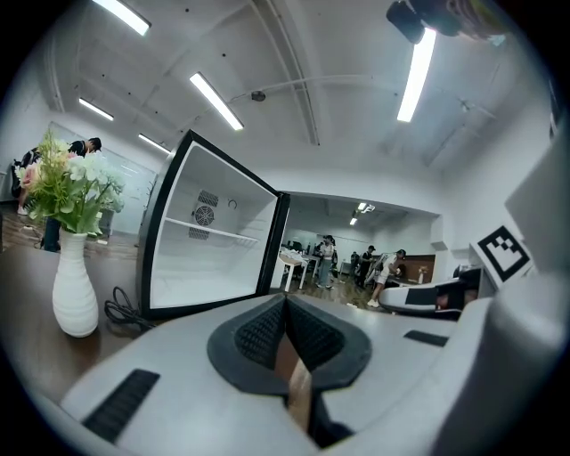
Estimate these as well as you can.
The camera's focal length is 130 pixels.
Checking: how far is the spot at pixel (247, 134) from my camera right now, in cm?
The spot at pixel (247, 134) sits about 301.9 cm away.
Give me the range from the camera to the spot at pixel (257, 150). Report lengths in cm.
I'd estimate 335.6 cm.
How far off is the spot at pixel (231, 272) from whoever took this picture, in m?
0.614 m, roughly.
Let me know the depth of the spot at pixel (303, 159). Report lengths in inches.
It's 112.8 in away.
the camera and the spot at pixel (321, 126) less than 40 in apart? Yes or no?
No.
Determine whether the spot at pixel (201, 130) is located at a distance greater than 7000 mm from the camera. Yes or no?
No.
